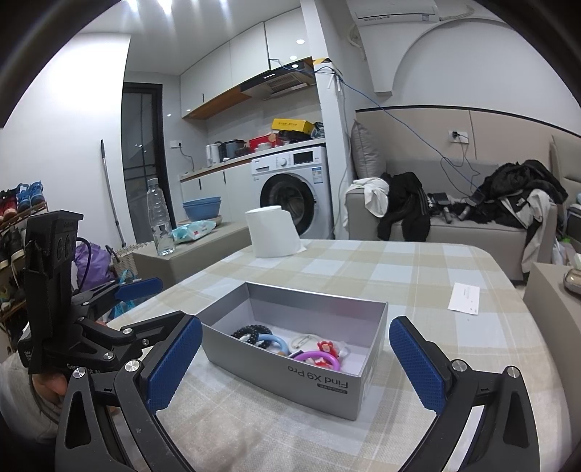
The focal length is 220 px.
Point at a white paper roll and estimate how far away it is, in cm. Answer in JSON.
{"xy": [273, 231], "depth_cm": 55.2}
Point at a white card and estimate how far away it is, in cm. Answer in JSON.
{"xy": [464, 298], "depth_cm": 26.7}
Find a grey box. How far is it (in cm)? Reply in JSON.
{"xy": [354, 321], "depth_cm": 22.6}
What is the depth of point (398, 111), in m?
1.44
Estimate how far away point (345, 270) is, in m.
0.44
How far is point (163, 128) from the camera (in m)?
1.91
